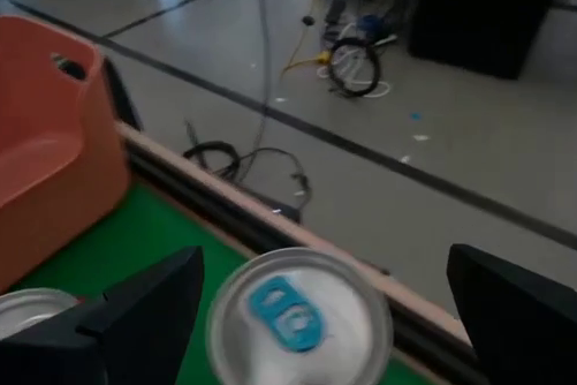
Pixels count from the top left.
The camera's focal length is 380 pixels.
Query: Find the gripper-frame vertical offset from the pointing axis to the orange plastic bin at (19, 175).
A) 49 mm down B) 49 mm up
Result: A
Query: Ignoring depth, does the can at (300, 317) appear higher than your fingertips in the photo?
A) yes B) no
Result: B
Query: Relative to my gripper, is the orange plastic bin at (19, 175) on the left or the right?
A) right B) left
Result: B
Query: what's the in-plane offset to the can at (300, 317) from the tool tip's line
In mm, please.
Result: 5 mm left / 16 mm down
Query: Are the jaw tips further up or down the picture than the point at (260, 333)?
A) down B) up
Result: B
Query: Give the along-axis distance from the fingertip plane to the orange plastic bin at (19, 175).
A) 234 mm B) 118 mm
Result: A
